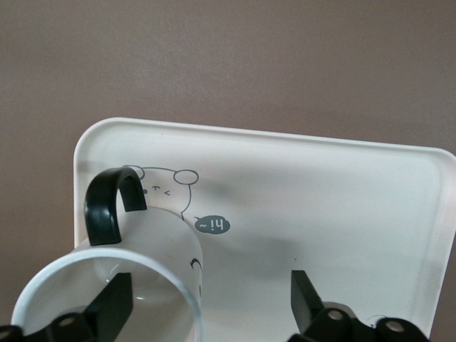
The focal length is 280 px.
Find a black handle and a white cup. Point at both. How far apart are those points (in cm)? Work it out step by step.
Black handle: at (100, 210), depth ≈ 14.6 cm
White cup: at (157, 249), depth ≈ 15.1 cm
Difference across the image ≈ 3.7 cm
Depth difference = 15.1 − 14.6 = 0.5 cm
Distance = √(difference across the image² + depth difference²) = √(3.7² + 0.5²) = 3.7 cm
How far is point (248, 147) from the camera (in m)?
0.217
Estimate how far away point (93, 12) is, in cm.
19.4
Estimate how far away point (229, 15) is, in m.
0.201
